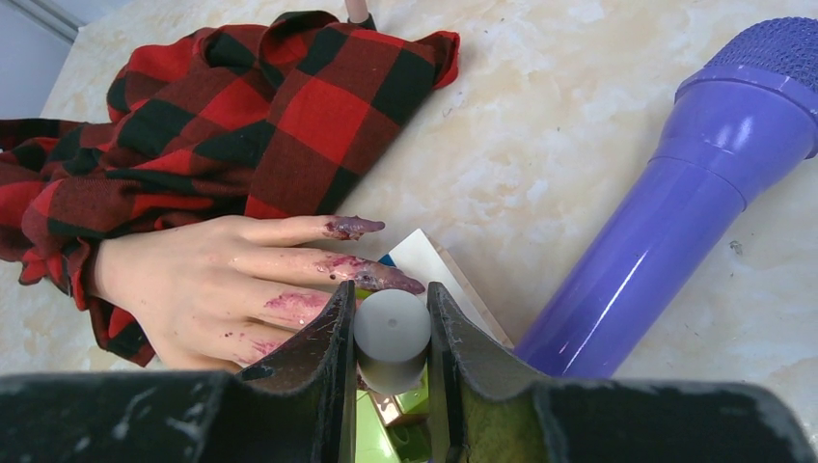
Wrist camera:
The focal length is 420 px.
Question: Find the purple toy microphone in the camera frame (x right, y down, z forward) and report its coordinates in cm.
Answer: (10.9, -3.3, 13.6)

